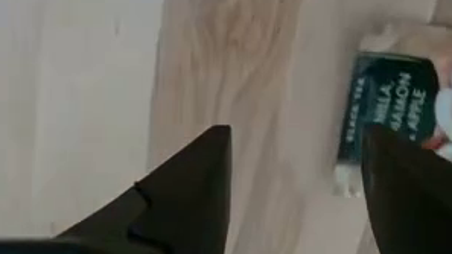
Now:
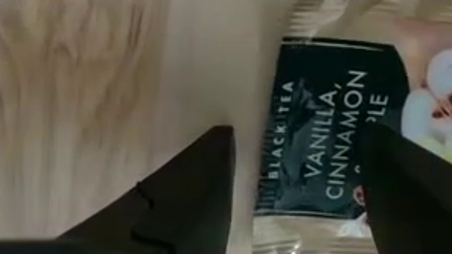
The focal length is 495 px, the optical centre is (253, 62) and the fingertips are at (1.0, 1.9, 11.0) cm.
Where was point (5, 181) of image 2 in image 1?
[193, 114]
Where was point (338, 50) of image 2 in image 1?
[393, 61]
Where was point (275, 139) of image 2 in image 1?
[351, 114]
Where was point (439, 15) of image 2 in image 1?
out of view
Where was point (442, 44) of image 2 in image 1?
out of view
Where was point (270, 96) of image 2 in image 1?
[349, 86]
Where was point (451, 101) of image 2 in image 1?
out of view
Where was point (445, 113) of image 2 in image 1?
out of view
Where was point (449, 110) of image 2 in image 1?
out of view
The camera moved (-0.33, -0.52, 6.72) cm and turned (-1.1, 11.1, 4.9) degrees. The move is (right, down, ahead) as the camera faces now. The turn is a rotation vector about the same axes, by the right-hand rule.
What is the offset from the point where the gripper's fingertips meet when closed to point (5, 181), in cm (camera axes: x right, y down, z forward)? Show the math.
In image 1: (193, 114)
Lens distortion: small
Corrected for the turn = (193, 114) rotated by (1.1, -11.1, -4.9) degrees = (97, 116)
Disparity in x = 97 - 5 = 92 px
Pixels from centre = 97 - 253 = -156 px
Depth = (focal length * move right - pixels from centre * move ahead) / disparity = (495 * (-0.33) - (-156) * 6.72) / 92 = (-163.35 - (-1048.32)) / 92 = 884.97 / 92 = 9.6 cm
Right of the camera = (x - centre x) * depth / focal length = (5 - 253) * 9.6 / 495 = -4.8 cm
Down from the camera = (y - centre y) * depth / focal length = (181 - 62) * 9.6 / 495 = 2.3 cm
From the fingertips = (right, down, depth) - fingertips = (-4.8, 2.3, 9.6) - (1.0, 1.9, 11.0) = (-5.8, 0.4, -1.4) cm
Would the fingertips close on that exact spot? no
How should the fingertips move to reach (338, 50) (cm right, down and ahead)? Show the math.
In image 1: (393, 61)
Lens distortion: small
Corrected for the turn = (393, 61) rotated by (1.1, -11.1, -4.9) degrees = (293, 44)
Disparity in x = 293 - 338 = -45 px
Pixels from centre = 293 - 253 = 40 px
Depth = (focal length * move right - pixels from centre * move ahead) / disparity = (495 * (-0.33) - 40 * 6.72) / (-45) = (-163.35 - 268.8) / (-45) = -432.15 / (-45) = 9.6 cm
Right of the camera = (x - centre x) * depth / focal length = (338 - 253) * 9.6 / 495 = 1.6 cm
Down from the camera = (y - centre y) * depth / focal length = (50 - 62) * 9.6 / 495 = -0.2 cm
From the fingertips = (right, down, depth) - fingertips = (1.6, -0.2, 9.6) - (1.0, 1.9, 11.0) = (0.6, -2.1, -1.4) cm
Would the fingertips close on that exact spot? no
